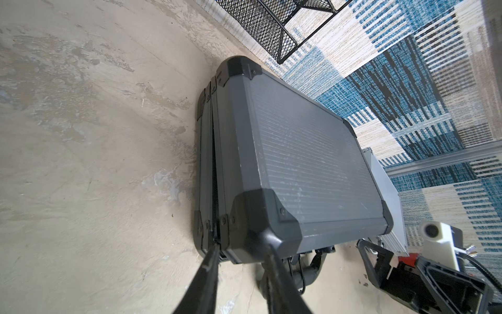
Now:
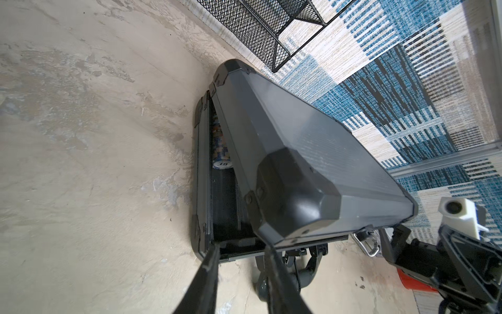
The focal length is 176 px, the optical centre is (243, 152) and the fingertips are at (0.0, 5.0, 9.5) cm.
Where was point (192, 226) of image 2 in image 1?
[194, 222]
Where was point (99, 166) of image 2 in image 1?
[97, 159]
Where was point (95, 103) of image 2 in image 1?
[93, 93]
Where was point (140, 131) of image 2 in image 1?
[140, 123]
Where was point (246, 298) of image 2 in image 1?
[250, 296]
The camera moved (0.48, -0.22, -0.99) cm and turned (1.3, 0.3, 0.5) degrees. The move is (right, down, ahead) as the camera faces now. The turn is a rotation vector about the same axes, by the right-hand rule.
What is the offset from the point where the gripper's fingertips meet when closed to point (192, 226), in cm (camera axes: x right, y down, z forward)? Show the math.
Same point in image 1: (194, 222)
Lens distortion: small
With the camera's turn undone = (194, 222) rotated by (-1.3, -0.3, -0.5) degrees = (193, 227)
Parallax in x = 193 - 192 = 1 px, too small to triangulate
Depth ~ 21.5 cm
Right of the camera ~ -6.3 cm
Down from the camera ~ 8.4 cm
Offset = (right, down, depth) - fingertips = (-6.3, 8.4, 21.5) - (0.0, 5.0, 9.5) = (-6.3, 3.4, 12.0) cm
Would closing now pinch that exact spot? no
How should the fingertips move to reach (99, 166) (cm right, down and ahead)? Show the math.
Same point in image 1: (97, 159)
Lens distortion: small
With the camera's turn undone = (97, 159) rotated by (-1.3, -0.3, -0.5) degrees = (95, 164)
Parallax in x = 95 - 99 = -4 px, too small to triangulate
Depth ~ 18.9 cm
Right of the camera = (x - centre x) * depth / focal length = (99 - 243) * 18.9 / 176 = -15.5 cm
Down from the camera = (y - centre y) * depth / focal length = (166 - 152) * 18.9 / 176 = 1.5 cm
Offset = (right, down, depth) - fingertips = (-15.5, 1.5, 18.9) - (0.0, 5.0, 9.5) = (-15.5, -3.5, 9.4) cm
Would closing now pinch that exact spot? no
